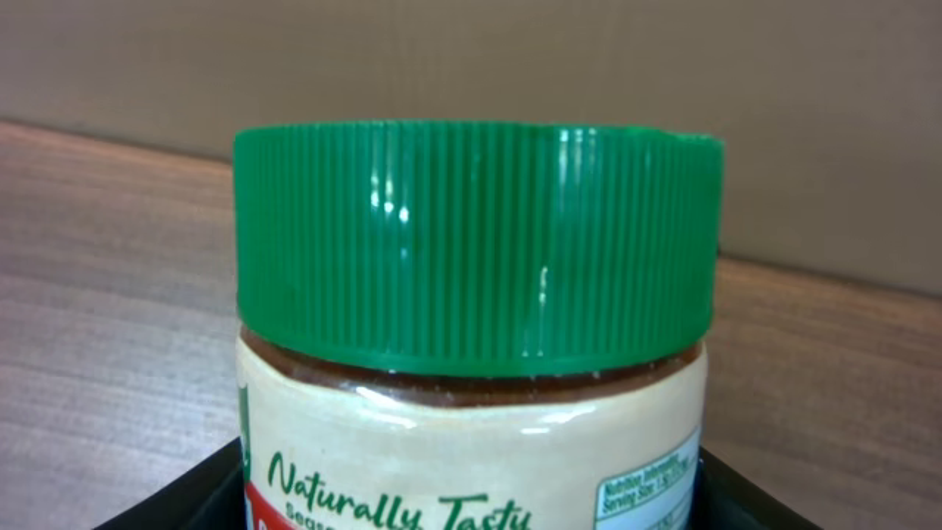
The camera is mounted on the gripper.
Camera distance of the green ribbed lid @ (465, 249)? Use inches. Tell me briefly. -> Relative to the camera, the green ribbed lid @ (465, 249) sits at a depth of 2.1 in.
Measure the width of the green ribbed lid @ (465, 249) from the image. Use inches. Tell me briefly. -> The width of the green ribbed lid @ (465, 249) is 1.1 in.
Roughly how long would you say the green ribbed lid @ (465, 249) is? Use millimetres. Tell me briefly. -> The real-world length of the green ribbed lid @ (465, 249) comes to approximately 68 mm.
